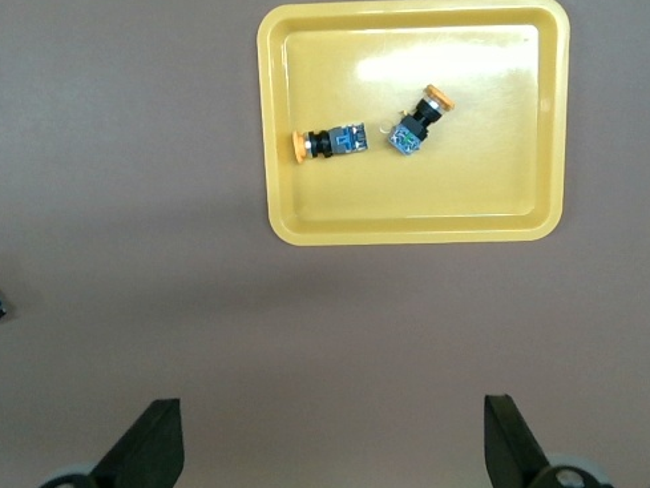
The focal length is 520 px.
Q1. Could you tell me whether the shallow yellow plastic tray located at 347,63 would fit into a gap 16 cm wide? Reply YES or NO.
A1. NO

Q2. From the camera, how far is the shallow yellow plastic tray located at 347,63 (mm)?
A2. Somewhere near 581 mm.

